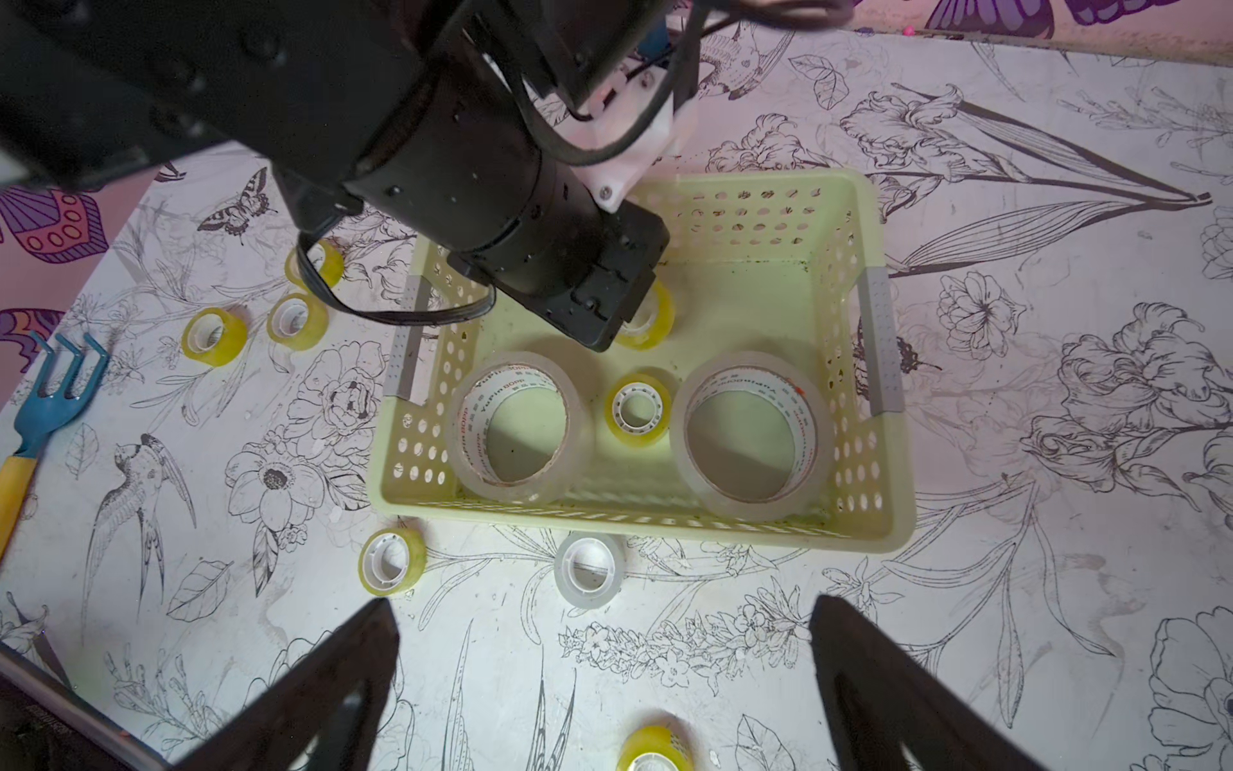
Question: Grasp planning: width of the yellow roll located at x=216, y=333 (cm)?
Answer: My estimate is 5 centimetres.

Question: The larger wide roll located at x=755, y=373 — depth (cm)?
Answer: Around 29 centimetres.

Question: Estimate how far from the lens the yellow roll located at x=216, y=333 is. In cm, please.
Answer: Close to 42 centimetres.

